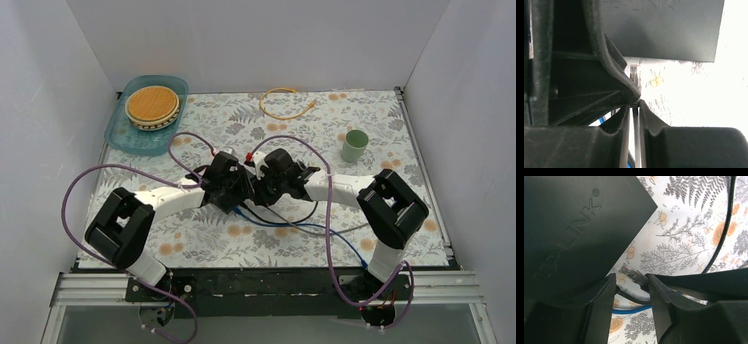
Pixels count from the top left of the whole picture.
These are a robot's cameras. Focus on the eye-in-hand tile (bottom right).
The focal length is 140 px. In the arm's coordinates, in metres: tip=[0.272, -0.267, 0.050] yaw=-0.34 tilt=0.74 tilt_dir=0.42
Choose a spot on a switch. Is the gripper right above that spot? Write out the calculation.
Switch: at (576, 228)
Going straight down, the gripper lands at: (629, 275)
Gap right in the picture ~ -0.048 m
Gap up in the picture ~ 0.056 m
Picture right, in the arm's axes = (cos(yaw), sin(yaw)) = (cos(-0.34), sin(-0.34)) = (0.943, -0.333)
Picture up, in the arm's axes = (-sin(yaw), cos(yaw)) = (0.333, 0.943)
Move = gap right * picture right + gap up * picture up = -0.048 * (0.943, -0.333) + 0.056 * (0.333, 0.943) = (-0.027, 0.069) m
Goal = tip + move = (0.272, -0.267) + (-0.027, 0.069) = (0.245, -0.198) m
Distance to move = sqrt((-0.027)**2 + 0.069**2) = 0.074 m
Lined up (within 0.02 m)? 0.074 >= 0.02, so no
